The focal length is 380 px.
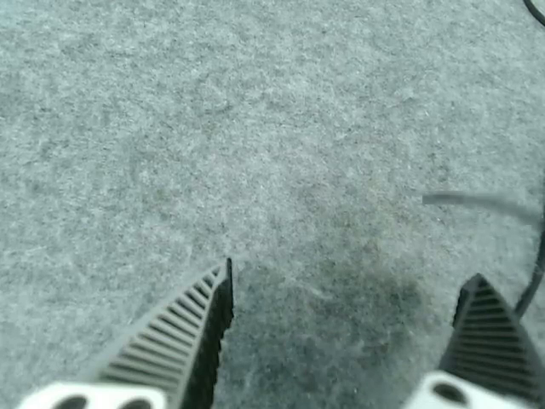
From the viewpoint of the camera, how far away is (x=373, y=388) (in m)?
0.16

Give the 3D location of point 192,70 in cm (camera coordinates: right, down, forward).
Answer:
(-4.0, -6.8, 19.4)

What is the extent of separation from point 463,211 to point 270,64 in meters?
0.13

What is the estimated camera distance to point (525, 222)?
0.21 m

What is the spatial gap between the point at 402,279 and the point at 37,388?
15.3cm

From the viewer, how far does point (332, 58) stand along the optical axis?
219 millimetres

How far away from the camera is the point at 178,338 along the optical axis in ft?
0.29

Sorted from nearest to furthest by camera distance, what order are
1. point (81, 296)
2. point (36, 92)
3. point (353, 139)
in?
point (81, 296) → point (36, 92) → point (353, 139)

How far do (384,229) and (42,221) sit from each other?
15.0 cm

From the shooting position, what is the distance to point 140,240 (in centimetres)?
15.9

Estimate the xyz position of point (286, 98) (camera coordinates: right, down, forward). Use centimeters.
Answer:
(0.8, -5.6, 20.1)

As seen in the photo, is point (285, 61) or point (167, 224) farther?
point (285, 61)

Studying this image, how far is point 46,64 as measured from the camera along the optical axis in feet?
0.58

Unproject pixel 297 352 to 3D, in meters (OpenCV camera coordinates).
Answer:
(0.011, 0.060, 0.156)

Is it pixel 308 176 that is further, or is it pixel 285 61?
pixel 285 61

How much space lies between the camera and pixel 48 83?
0.569ft

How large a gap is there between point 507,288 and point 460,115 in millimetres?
101

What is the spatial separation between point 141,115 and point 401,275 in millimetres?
142

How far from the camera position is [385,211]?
0.625 ft

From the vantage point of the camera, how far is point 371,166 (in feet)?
0.65

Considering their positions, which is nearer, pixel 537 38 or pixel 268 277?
pixel 268 277

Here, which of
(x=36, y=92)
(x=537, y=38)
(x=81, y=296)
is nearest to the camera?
(x=81, y=296)

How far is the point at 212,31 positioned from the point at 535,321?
222 mm
